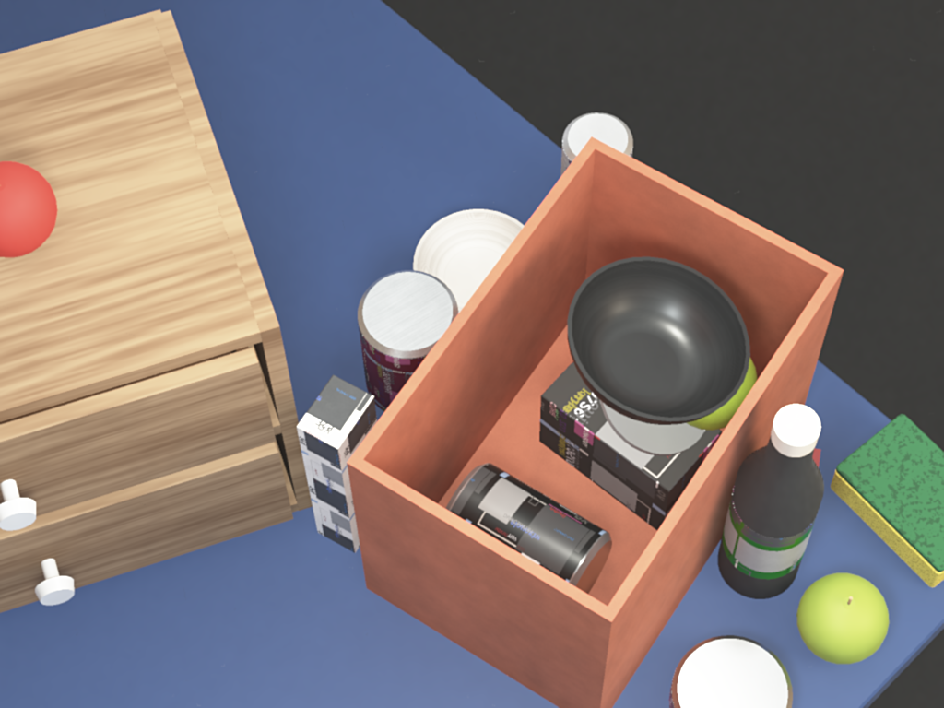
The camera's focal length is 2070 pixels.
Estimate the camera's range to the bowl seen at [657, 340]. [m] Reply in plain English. The distance from the camera to the bowl seen at [657, 340] is 1.44 m.
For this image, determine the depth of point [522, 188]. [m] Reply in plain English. The camera depth at point [522, 188] is 1.69 m.
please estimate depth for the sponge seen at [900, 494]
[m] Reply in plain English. The camera sees the sponge seen at [900, 494] at a depth of 1.52 m.
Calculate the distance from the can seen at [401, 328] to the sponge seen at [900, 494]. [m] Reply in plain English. The estimated distance from the sponge seen at [900, 494] to the can seen at [401, 328] is 0.39 m.
